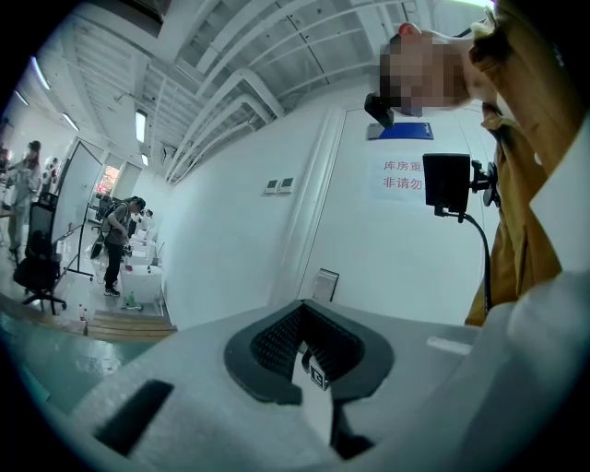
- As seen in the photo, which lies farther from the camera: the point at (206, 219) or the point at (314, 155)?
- The point at (206, 219)
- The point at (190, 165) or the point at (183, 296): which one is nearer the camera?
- The point at (183, 296)
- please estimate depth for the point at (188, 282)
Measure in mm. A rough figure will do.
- About 1129mm
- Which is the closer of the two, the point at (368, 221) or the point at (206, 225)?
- The point at (368, 221)
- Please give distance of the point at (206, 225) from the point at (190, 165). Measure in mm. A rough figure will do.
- About 2417mm
